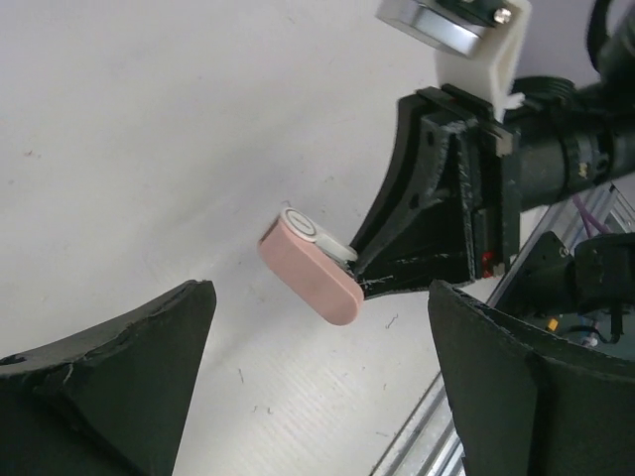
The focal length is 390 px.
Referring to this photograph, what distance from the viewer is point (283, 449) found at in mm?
337

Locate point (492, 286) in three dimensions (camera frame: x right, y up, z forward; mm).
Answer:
(219, -55, 485)

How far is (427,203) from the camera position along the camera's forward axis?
0.197 meters

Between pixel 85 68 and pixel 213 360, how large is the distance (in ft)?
0.952

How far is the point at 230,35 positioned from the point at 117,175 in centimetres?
20.6

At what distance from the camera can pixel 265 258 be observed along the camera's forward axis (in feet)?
0.685

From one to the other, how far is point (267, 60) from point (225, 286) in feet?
0.852

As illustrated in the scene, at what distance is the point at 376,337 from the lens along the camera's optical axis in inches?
15.81

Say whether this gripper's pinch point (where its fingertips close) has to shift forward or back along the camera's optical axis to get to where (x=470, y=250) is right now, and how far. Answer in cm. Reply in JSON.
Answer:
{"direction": "forward", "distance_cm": 6.1}

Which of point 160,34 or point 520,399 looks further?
point 160,34

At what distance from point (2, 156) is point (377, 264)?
12.25 inches

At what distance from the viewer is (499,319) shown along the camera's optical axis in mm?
100

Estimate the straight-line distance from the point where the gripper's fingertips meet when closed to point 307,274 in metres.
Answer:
0.053

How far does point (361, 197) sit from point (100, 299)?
276 millimetres

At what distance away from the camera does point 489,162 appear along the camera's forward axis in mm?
187

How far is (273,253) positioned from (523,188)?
13.4cm

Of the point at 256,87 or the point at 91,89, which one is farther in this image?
the point at 256,87

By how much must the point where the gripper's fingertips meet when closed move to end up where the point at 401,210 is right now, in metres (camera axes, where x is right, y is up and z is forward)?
(0.045, 0.035, 0.061)

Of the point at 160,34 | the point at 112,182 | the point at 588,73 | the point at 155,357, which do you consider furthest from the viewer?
the point at 588,73

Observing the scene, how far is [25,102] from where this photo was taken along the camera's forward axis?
1.071ft

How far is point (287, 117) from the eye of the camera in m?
0.428

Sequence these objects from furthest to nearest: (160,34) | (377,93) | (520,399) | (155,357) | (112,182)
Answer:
1. (377,93)
2. (160,34)
3. (112,182)
4. (155,357)
5. (520,399)

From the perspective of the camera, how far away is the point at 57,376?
65 mm

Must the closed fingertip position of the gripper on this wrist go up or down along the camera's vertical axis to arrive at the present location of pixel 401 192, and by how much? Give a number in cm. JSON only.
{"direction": "up", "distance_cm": 4.6}

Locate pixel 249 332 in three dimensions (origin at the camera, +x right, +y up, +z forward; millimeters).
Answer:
(-62, -82, 352)

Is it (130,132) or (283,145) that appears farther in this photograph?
(283,145)

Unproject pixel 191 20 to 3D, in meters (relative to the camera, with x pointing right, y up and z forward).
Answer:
(-0.135, 0.237, 0.412)
